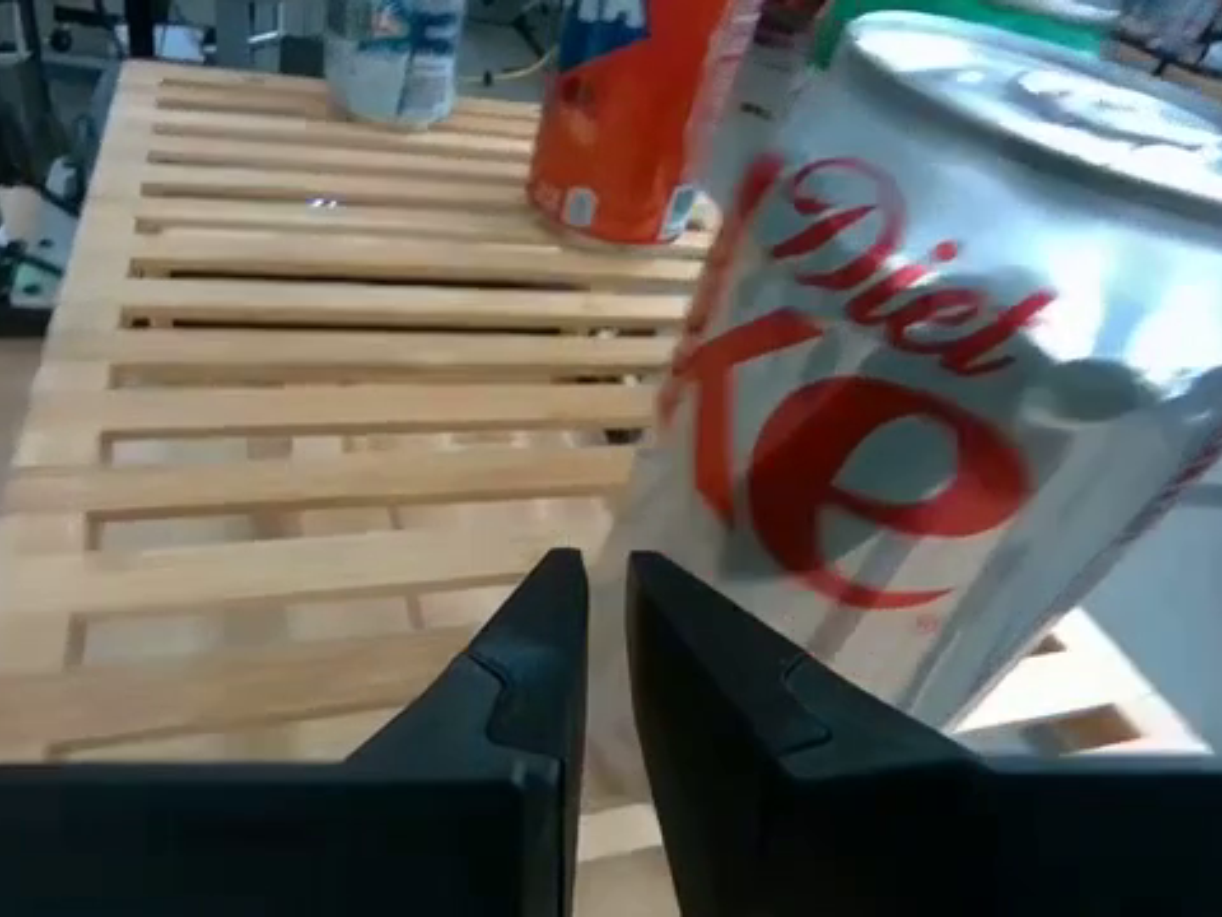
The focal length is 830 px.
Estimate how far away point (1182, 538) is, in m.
2.053
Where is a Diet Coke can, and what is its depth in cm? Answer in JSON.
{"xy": [989, 345], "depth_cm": 8.1}
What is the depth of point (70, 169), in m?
0.550
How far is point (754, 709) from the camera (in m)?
0.065
